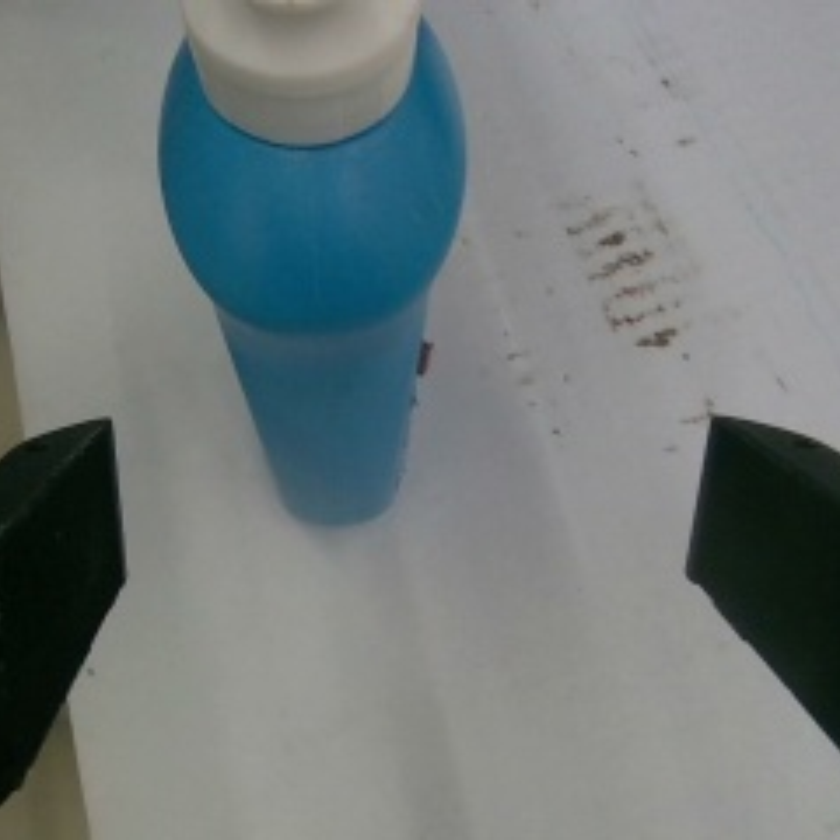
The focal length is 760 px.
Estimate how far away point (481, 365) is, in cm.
28.5
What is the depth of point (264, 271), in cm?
11.9
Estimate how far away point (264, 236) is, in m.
0.116
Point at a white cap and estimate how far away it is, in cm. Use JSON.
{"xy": [299, 61], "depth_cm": 9.9}
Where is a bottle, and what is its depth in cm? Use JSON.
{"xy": [309, 120], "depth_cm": 10.6}
